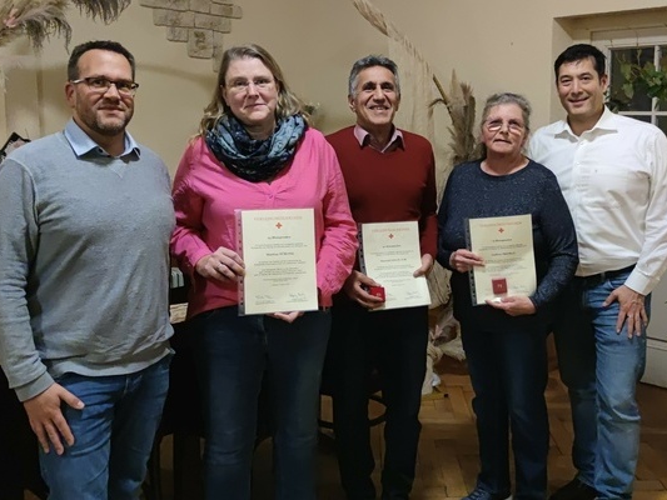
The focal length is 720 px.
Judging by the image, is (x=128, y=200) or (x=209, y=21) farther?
(x=209, y=21)

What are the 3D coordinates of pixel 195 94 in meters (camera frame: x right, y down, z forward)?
(-0.80, -0.91, 4.20)

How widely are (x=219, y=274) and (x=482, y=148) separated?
0.99 m

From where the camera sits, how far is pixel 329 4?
460 centimetres

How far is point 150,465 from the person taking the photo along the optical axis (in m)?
2.09

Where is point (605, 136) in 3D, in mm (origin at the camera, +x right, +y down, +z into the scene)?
(794, -331, 2118)

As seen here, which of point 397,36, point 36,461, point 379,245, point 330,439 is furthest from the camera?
point 397,36

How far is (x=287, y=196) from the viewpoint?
1.78 m

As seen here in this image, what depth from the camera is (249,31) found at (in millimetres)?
4462

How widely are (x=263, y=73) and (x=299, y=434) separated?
93 cm

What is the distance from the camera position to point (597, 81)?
211cm

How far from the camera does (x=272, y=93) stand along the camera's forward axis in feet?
5.89

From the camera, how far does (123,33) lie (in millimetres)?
3827

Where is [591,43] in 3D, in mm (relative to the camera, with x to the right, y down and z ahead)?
(1310, -1053, 3684)

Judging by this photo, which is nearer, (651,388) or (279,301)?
(279,301)

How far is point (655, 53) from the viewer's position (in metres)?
3.49

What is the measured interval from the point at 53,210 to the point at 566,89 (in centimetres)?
149

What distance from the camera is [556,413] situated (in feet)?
10.7

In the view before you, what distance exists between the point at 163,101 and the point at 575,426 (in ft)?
9.17

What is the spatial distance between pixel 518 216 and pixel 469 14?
7.36ft

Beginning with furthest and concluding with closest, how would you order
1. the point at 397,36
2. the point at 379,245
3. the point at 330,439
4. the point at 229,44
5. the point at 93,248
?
the point at 229,44 → the point at 397,36 → the point at 330,439 → the point at 379,245 → the point at 93,248

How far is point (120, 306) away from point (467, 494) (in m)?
1.56
